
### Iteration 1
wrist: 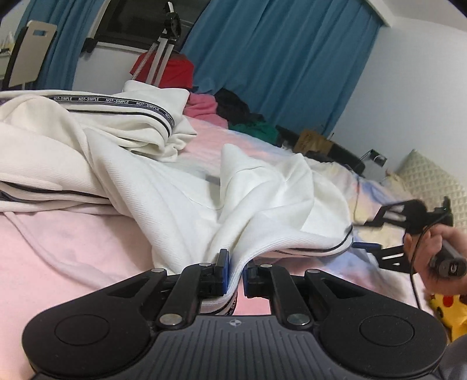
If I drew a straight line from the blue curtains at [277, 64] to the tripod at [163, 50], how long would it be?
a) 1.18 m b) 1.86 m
a) 1.18 m
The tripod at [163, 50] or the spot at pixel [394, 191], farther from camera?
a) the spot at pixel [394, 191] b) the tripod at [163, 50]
a) the spot at pixel [394, 191]
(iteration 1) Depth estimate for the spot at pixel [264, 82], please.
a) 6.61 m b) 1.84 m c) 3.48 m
b) 1.84 m

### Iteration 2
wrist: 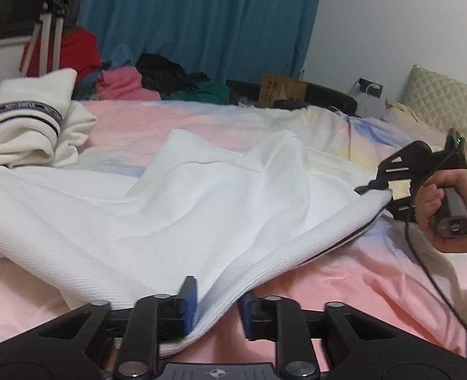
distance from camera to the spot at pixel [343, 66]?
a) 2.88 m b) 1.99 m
b) 1.99 m
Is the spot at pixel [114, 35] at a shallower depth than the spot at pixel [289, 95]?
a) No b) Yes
b) Yes
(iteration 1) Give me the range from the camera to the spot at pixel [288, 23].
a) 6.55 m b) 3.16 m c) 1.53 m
c) 1.53 m
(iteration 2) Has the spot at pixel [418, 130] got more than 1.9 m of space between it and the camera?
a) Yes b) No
b) No
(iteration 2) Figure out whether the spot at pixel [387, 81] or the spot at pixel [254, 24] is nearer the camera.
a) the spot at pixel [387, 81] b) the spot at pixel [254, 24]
a) the spot at pixel [387, 81]
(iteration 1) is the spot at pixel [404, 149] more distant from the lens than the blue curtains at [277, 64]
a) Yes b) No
b) No
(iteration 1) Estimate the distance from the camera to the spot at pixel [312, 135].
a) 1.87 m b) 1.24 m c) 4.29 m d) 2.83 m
a) 1.87 m
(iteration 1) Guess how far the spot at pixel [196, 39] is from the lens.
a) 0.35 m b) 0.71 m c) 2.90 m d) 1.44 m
d) 1.44 m
